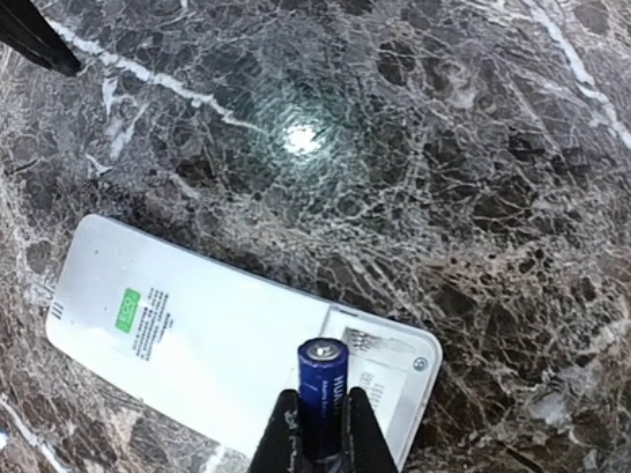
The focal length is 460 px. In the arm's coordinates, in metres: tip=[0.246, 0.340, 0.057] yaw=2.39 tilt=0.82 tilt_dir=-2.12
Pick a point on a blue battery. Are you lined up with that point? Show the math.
Blue battery: at (322, 354)
Spot straight below the gripper: (321, 408)
Offset right in the image ≈ 0.003 m
Offset up in the image ≈ 0.013 m
Image right, in the arm's axes = (cos(yaw), sin(yaw)) = (cos(2.39), sin(2.39)) = (-0.731, 0.683)
Image up, in the arm's axes = (-sin(yaw), cos(yaw)) = (-0.683, -0.731)
Move = offset right × image right + offset up × image up = 0.003 × (-0.731, 0.683) + 0.013 × (-0.683, -0.731) = (-0.011, -0.007) m
Goal = tip + move = (0.246, 0.340) + (-0.011, -0.007) = (0.235, 0.333) m
Distance to move = √((-0.011)² + (-0.007)²) = 0.013 m
Lined up (within 0.02 m)? 0.013 < 0.02, so yes
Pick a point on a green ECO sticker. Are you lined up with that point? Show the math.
Green ECO sticker: at (133, 299)
Spot straight below the gripper: (321, 408)
Offset right in the image ≈ -0.071 m
Offset up in the image ≈ 0.026 m
Image right, in the arm's axes = (cos(yaw), sin(yaw)) = (cos(2.39), sin(2.39)) = (-0.731, 0.683)
Image up, in the arm's axes = (-sin(yaw), cos(yaw)) = (-0.683, -0.731)
Move = offset right × image right + offset up × image up = -0.071 × (-0.731, 0.683) + 0.026 × (-0.683, -0.731) = (0.034, -0.067) m
Goal = tip + move = (0.246, 0.340) + (0.034, -0.067) = (0.280, 0.273) m
Distance to move = √(0.034² + (-0.067)²) = 0.075 m
Lined up (within 0.02 m)? 0.075 ≥ 0.02, so no
